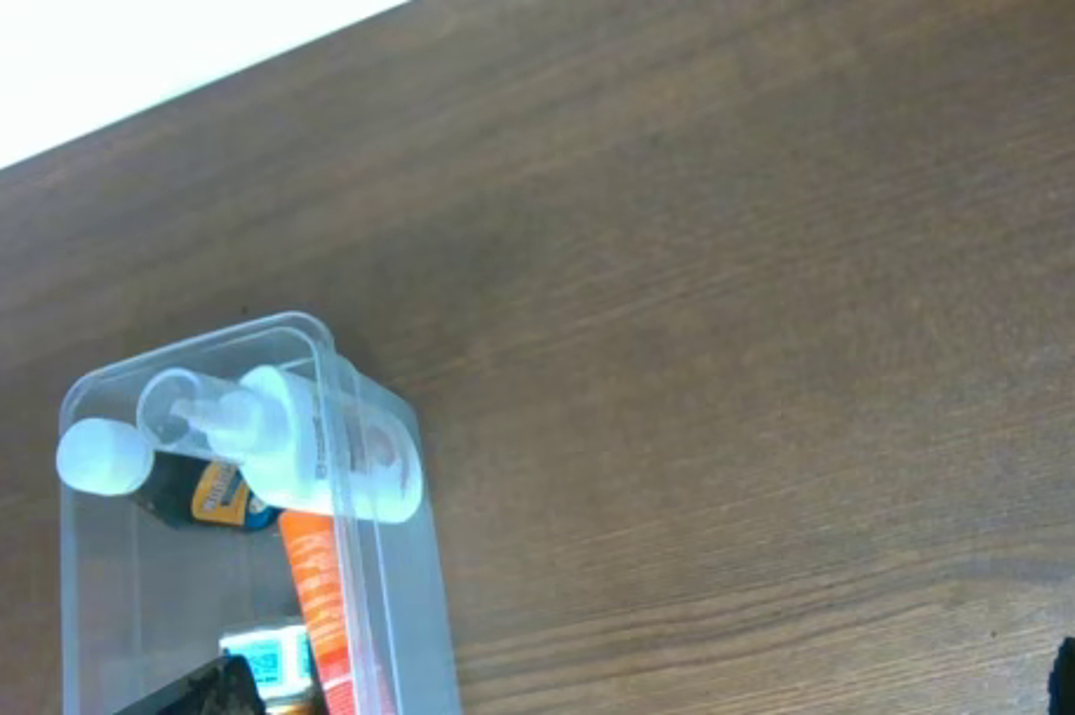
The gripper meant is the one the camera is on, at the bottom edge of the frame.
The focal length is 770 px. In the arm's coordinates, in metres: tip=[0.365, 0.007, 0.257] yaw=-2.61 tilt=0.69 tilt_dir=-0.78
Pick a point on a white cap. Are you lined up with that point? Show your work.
White cap: at (104, 457)
Going straight down, the gripper lands at: (743, 631)
Gap right in the picture: about -0.246 m
Gap up in the picture: about 0.067 m
Picture right, in the arm's axes = (cos(yaw), sin(yaw)) = (cos(-2.61), sin(-2.61)) = (-0.862, -0.507)
Picture up, in the arm's axes = (-sin(yaw), cos(yaw)) = (0.507, -0.862)
Move = gap right * picture right + gap up * picture up = -0.246 * (-0.862, -0.507) + 0.067 * (0.507, -0.862) = (0.246, 0.067) m
New position = tip + move = (0.365, 0.007) + (0.246, 0.067) = (0.611, 0.074) m
Length of the move = sqrt(0.246^2 + 0.067^2) = 0.255 m
Lined up (within 0.02 m)? 0.255 >= 0.02, so no
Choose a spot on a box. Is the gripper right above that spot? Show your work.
Box: at (168, 586)
Going straight down, the gripper lands at: (743, 631)
Gap right in the picture: about -0.272 m
Gap up in the picture: about 0.017 m
Picture right, in the arm's axes = (cos(yaw), sin(yaw)) = (cos(-2.61), sin(-2.61)) = (-0.862, -0.507)
Picture up, in the arm's axes = (-sin(yaw), cos(yaw)) = (0.507, -0.862)
Move = gap right * picture right + gap up * picture up = -0.272 * (-0.862, -0.507) + 0.017 * (0.507, -0.862) = (0.243, 0.123) m
New position = tip + move = (0.365, 0.007) + (0.243, 0.123) = (0.608, 0.130) m
Length of the move = sqrt(0.243^2 + 0.123^2) = 0.272 m
Lined up (within 0.02 m)? 0.272 >= 0.02, so no
